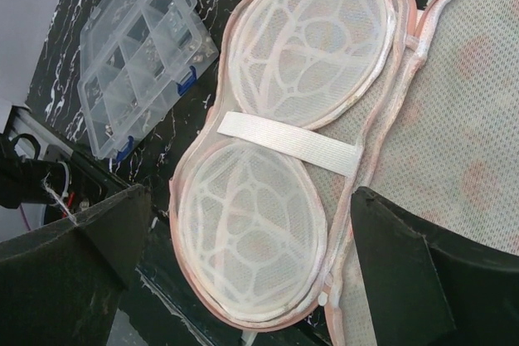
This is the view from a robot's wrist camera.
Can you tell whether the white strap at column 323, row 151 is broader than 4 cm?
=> no
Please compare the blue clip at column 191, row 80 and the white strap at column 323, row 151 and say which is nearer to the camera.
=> the white strap
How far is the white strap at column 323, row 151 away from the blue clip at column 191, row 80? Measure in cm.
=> approximately 17.4 cm
